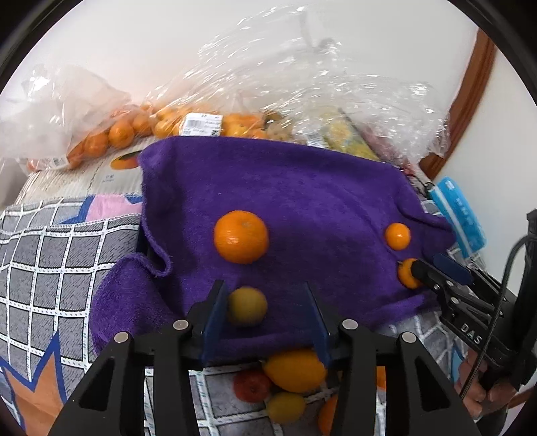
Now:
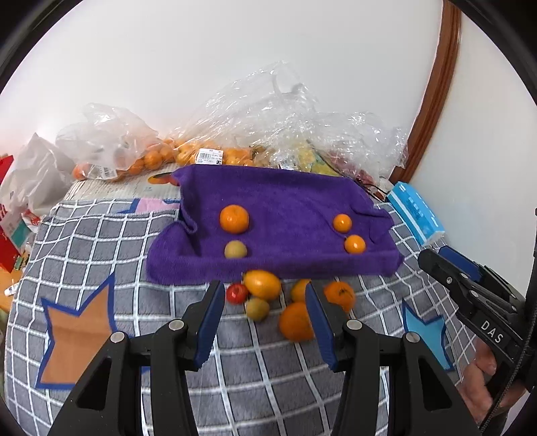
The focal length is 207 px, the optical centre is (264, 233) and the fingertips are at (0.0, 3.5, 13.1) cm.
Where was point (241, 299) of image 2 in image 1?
[260, 398]
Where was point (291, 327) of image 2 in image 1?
out of view
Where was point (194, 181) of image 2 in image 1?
[173, 163]
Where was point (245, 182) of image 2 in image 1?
[255, 164]
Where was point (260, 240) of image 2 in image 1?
[287, 274]
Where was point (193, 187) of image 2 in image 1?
[171, 174]
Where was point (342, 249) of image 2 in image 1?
[398, 277]
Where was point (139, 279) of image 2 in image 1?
[88, 355]
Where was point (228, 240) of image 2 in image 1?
[230, 278]
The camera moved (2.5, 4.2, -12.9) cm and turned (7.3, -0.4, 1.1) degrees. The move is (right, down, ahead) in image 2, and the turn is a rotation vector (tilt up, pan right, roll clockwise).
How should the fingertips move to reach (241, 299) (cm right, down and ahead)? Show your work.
Match in image 1: (260, 398)
Lens distortion: too large to triangulate
Depth ≈ 21.1 cm
Right of the camera ≈ -2.5 cm
Down from the camera ≈ 7.0 cm
From the fingertips = (right, down, depth) − fingertips = (-2.5, 7.0, 21.1) − (0.0, 3.5, 13.1) = (-2.5, 3.5, 8.0) cm
Would closing now pinch that exact spot? no
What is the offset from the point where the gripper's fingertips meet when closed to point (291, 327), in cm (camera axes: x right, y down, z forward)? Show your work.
Match in image 1: out of view, so can't triangulate
Depth ≈ 18.9 cm
Right of the camera ≈ 2.7 cm
Down from the camera ≈ 9.4 cm
From the fingertips = (right, down, depth) − fingertips = (2.7, 9.4, 18.9) − (0.0, 3.5, 13.1) = (2.7, 5.9, 5.8) cm
Would closing now pinch that exact spot? no
